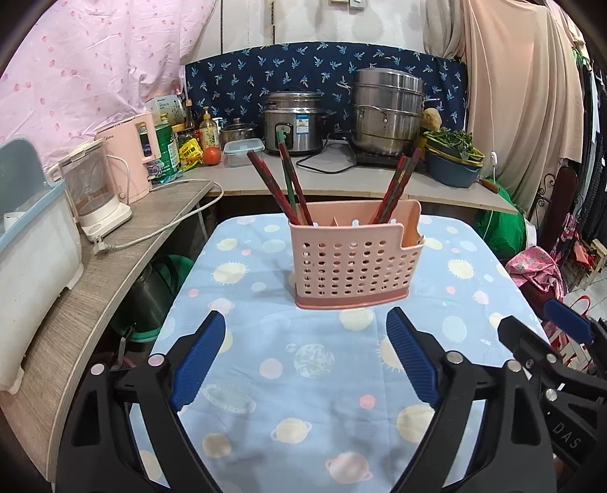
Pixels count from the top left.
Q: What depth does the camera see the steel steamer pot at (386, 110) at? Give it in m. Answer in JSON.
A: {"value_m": 0.645}
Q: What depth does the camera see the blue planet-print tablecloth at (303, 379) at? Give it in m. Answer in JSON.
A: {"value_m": 0.255}
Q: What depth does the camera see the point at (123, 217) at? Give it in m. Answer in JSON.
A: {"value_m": 0.433}
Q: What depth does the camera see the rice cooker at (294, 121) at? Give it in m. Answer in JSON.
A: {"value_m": 0.771}
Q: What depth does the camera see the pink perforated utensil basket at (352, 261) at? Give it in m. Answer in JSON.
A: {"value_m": 0.297}
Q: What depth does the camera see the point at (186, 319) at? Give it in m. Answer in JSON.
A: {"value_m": 0.326}
